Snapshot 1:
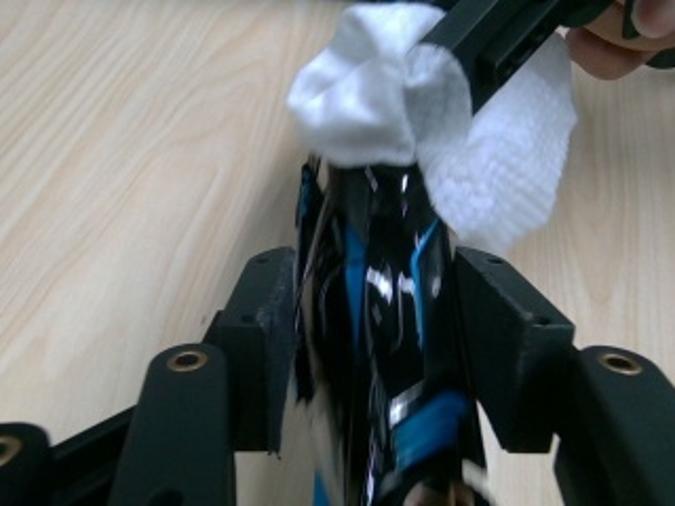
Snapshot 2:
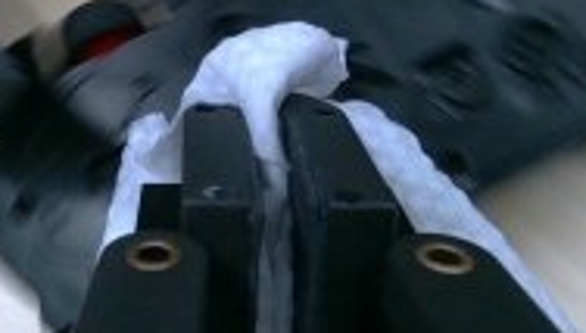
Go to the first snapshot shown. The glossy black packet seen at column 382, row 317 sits 3.1 inches from the camera.
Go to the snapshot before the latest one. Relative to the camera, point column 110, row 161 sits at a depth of 7.3 inches.
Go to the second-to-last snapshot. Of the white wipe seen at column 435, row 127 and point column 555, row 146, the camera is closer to the white wipe seen at column 435, row 127.
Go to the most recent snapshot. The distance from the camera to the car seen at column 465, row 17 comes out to 4.2 inches.
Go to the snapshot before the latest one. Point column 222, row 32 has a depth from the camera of 9.2 inches.
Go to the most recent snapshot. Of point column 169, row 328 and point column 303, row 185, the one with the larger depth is point column 303, row 185.
